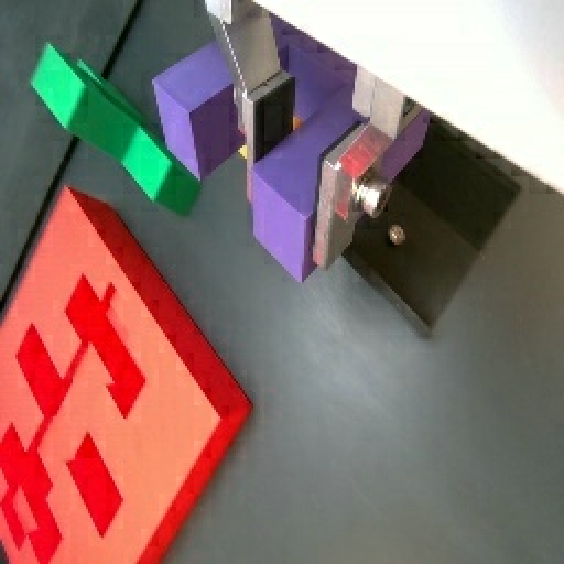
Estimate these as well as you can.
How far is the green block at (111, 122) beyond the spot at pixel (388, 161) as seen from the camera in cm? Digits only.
12.1
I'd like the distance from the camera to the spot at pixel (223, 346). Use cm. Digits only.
30.6
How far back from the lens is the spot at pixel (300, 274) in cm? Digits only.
15.3
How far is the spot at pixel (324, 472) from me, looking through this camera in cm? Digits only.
26.3
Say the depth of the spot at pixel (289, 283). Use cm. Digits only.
28.7
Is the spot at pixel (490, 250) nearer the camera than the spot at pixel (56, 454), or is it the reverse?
spot at pixel (490, 250)
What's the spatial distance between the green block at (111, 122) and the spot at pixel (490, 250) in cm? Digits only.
30.1
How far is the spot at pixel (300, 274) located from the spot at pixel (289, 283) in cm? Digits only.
13.4
